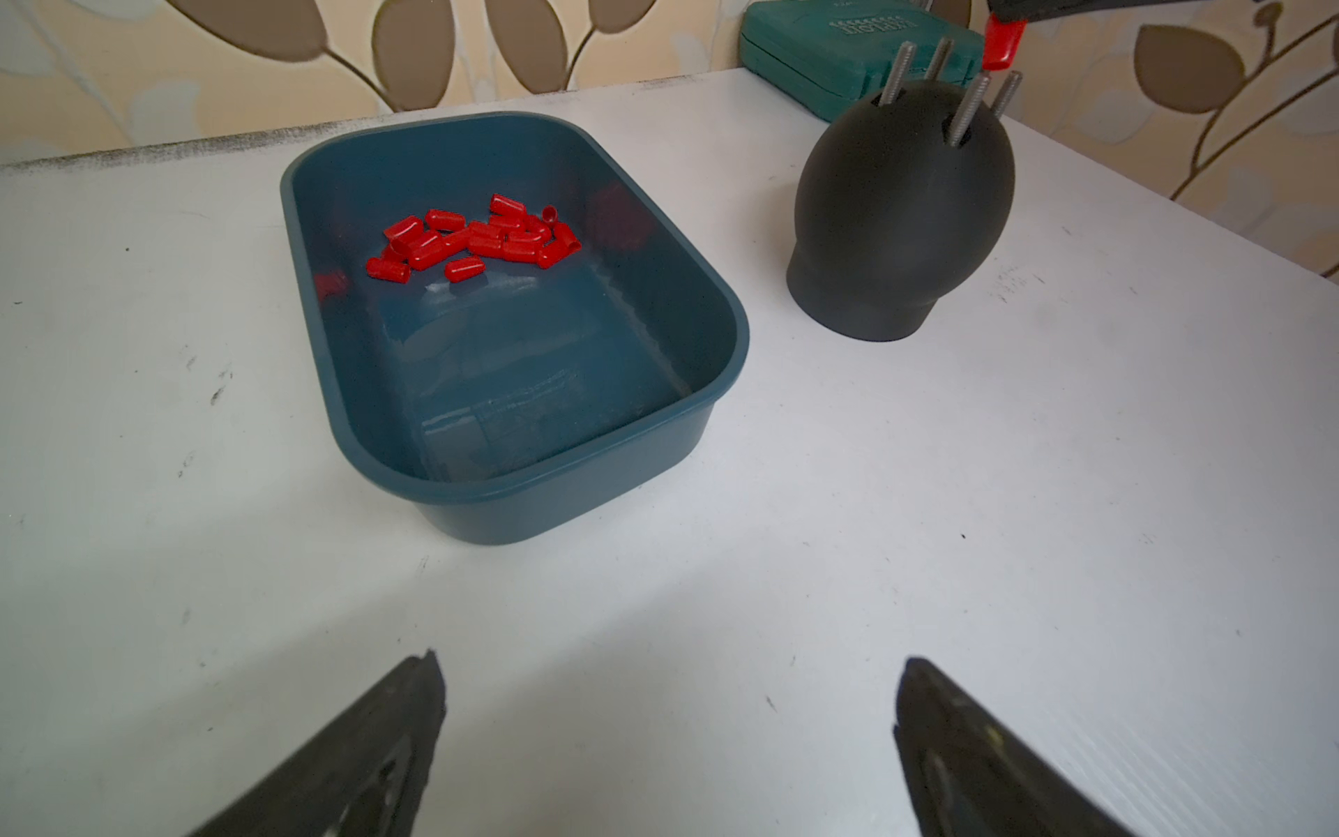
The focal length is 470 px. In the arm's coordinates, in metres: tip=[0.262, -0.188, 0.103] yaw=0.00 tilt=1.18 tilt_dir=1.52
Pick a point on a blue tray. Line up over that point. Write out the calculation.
Blue tray: at (518, 390)
Where the gripper would land: (639, 750)
Gap right in the picture ≈ -0.071 m
Gap up in the picture ≈ 0.150 m
Picture right, in the arm's axes = (cos(yaw), sin(yaw)) = (cos(0.00), sin(0.00)) = (1.000, 0.000)
Picture up, in the arm's axes = (-sin(yaw), cos(yaw)) = (0.000, 1.000)
Move = gap right * picture right + gap up * picture up = -0.071 * (1.000, 0.000) + 0.150 * (0.000, 1.000) = (-0.071, 0.150) m
Target = tip + move = (0.262, -0.188) + (-0.071, 0.150) = (0.191, -0.038) m
Length of the move = sqrt((-0.071)^2 + 0.150^2) = 0.166 m
Lined up to begin with (within 0.02 m)? 0.166 >= 0.02, so no
